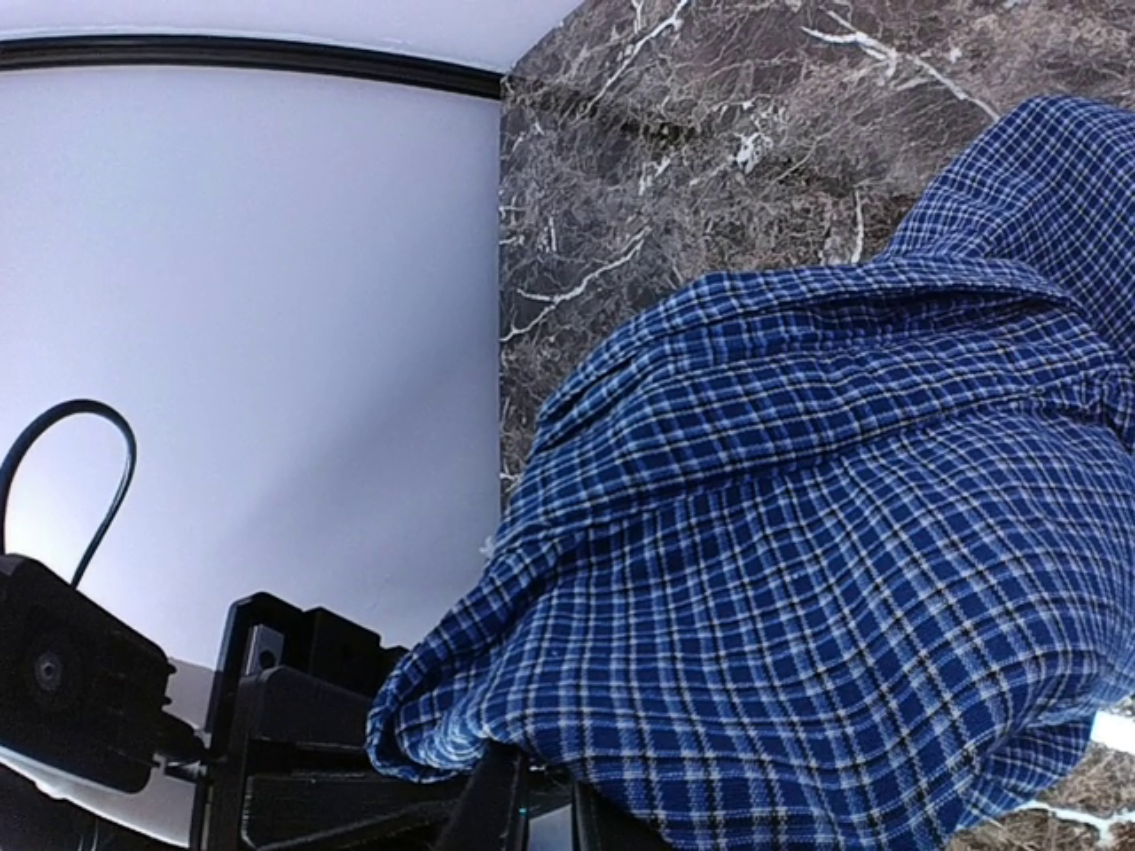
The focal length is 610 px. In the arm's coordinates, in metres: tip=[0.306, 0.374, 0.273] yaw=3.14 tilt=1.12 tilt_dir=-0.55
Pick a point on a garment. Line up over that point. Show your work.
Garment: at (802, 598)
Where the gripper would land: (1033, 544)
Offset right in the image ≈ 0.015 m (as if seen from straight overhead; perspective puts the point's pixel left of the landing spot)
Offset up in the image ≈ 0.020 m (as if seen from straight overhead; perspective puts the point's pixel below the landing spot)
Image right, in the arm's axes = (cos(yaw), sin(yaw)) = (cos(3.14), sin(3.14)) = (-1.000, 0.002)
Image up, in the arm's axes = (-sin(yaw), cos(yaw)) = (-0.002, -1.000)
Move = offset right × image right + offset up × image up = 0.015 × (-1.000, 0.002) + 0.020 × (-0.002, -1.000) = (-0.015, -0.020) m
New position = tip + move = (0.306, 0.374) + (-0.015, -0.020) = (0.291, 0.354) m
Length of the move = √((-0.015)² + (-0.020)²) = 0.025 m
Already lined up (within 0.02 m)? 0.025 ≥ 0.02, so no
